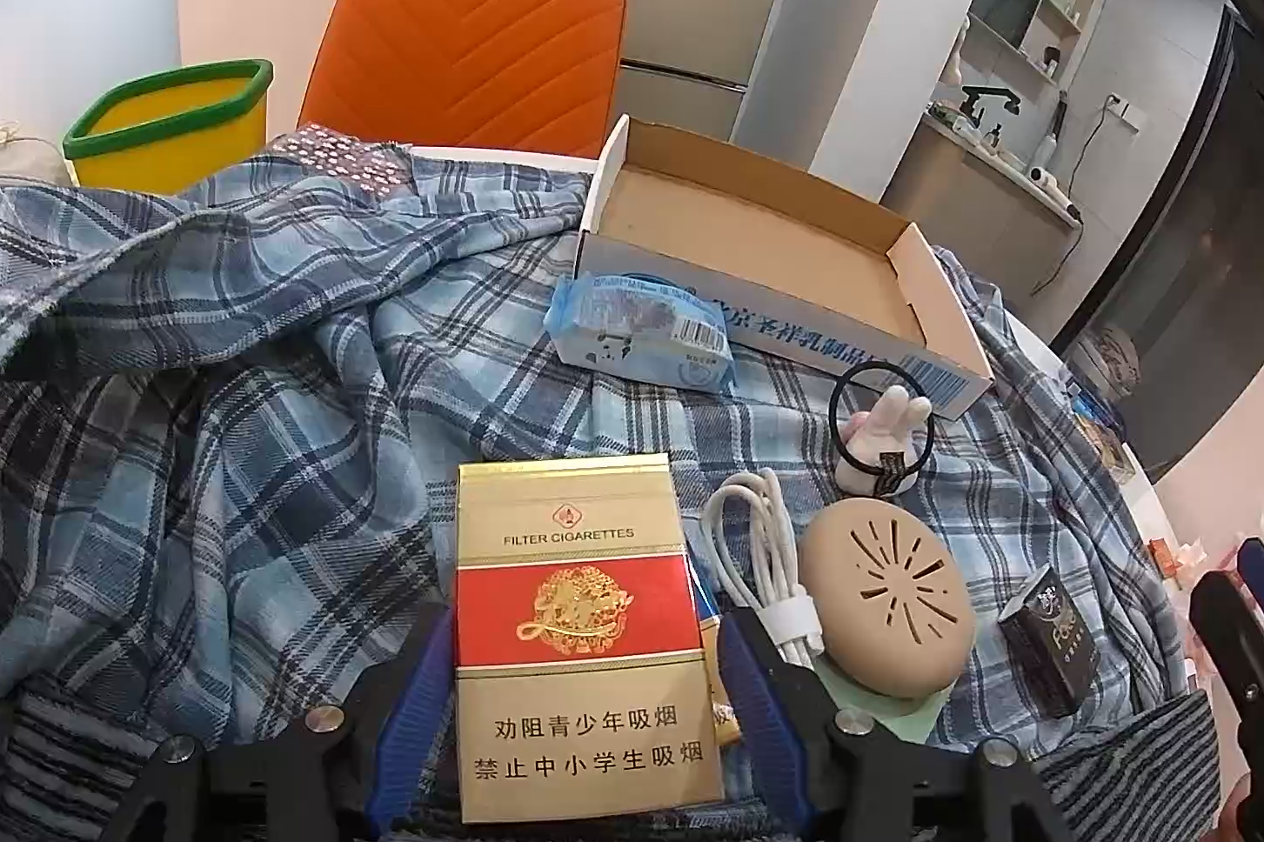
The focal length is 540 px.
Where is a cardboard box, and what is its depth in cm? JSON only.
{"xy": [761, 263], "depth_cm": 30.2}
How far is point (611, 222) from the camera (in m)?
0.293
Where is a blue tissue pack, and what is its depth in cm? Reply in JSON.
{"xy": [639, 328], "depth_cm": 20.6}
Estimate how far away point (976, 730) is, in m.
0.154
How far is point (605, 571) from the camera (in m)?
0.120
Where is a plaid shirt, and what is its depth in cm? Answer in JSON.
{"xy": [222, 384], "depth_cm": 15.1}
